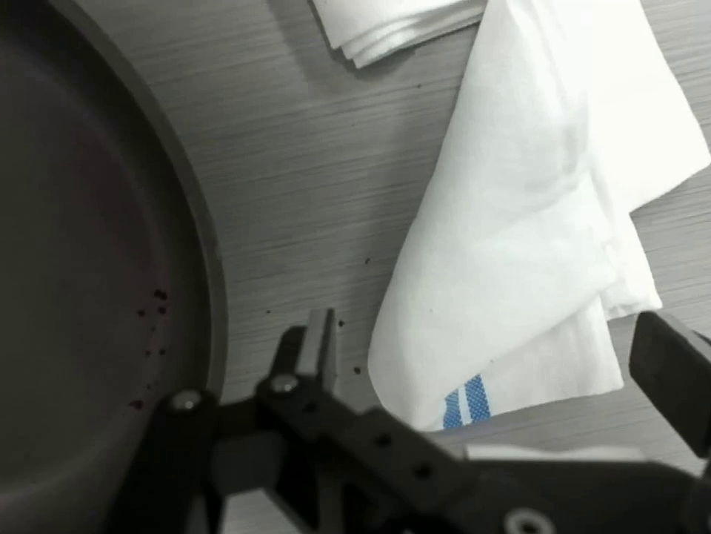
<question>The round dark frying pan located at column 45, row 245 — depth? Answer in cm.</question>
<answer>27.1 cm</answer>
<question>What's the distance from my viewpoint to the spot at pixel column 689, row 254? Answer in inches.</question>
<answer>10.6 in</answer>
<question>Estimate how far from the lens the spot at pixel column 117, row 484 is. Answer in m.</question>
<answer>0.291 m</answer>
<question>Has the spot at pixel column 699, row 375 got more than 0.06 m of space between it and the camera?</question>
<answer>yes</answer>
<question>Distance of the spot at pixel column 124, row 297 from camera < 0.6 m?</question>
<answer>yes</answer>
